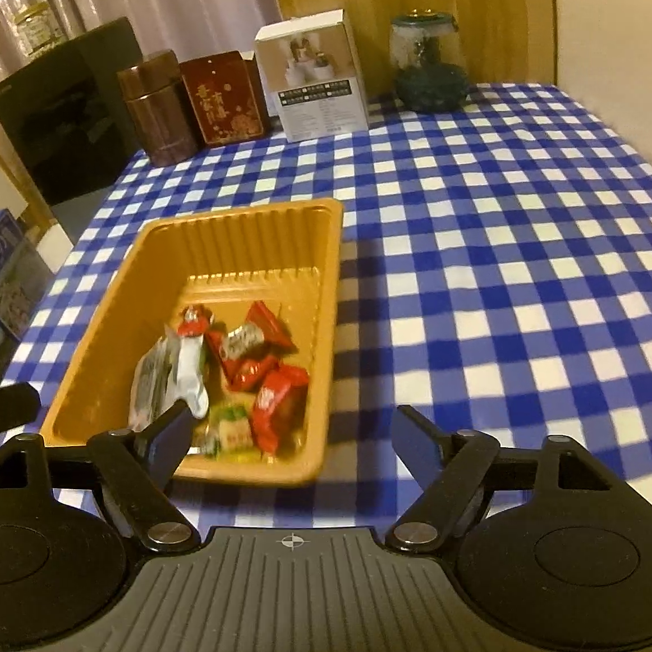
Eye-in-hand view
The orange plastic tray at (x=275, y=253) is the target; the vertical direction the red snack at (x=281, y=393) needs to travel in the image is up.
the orange plastic tray at (x=275, y=253) is the destination; in depth from the camera, the red snack goes farther
